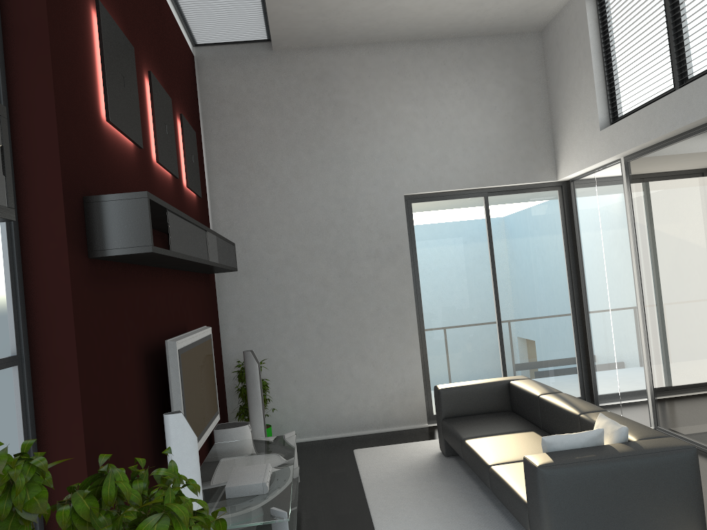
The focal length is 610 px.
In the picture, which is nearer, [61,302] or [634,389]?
[61,302]

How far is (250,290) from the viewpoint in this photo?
696 cm

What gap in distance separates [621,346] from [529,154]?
2.43 m

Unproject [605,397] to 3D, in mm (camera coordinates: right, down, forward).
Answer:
(2861, 1511, 6961)

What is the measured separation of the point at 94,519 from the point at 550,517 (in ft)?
9.09

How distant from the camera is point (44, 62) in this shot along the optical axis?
2.73 metres

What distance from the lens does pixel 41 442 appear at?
267 centimetres

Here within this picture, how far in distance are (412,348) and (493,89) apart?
10.5 ft

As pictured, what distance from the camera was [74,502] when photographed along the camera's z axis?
113 centimetres

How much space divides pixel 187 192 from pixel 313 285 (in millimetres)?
1911

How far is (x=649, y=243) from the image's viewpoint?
574 cm

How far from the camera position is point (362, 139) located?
712 cm

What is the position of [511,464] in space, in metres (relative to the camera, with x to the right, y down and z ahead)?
(1.09, 1.37, 4.21)

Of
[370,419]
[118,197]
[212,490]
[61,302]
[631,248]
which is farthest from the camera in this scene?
[370,419]

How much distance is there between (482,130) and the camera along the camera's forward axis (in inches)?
285

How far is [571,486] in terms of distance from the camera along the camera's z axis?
3.26 meters

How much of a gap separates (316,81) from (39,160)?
4795 millimetres

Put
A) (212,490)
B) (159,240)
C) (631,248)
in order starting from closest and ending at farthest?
1. (212,490)
2. (159,240)
3. (631,248)

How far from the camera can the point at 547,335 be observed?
7.33m

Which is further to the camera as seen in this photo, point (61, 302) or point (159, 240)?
point (159, 240)

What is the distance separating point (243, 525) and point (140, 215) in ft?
6.04

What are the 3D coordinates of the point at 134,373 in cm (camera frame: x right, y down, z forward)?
(-126, 63, 353)
